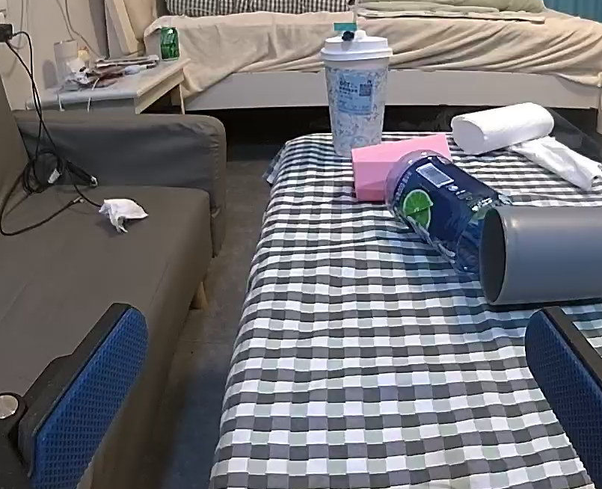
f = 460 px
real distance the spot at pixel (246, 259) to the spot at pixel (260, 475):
107.1 cm.
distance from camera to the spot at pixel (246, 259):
127.5 cm.
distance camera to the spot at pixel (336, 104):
53.7 cm.
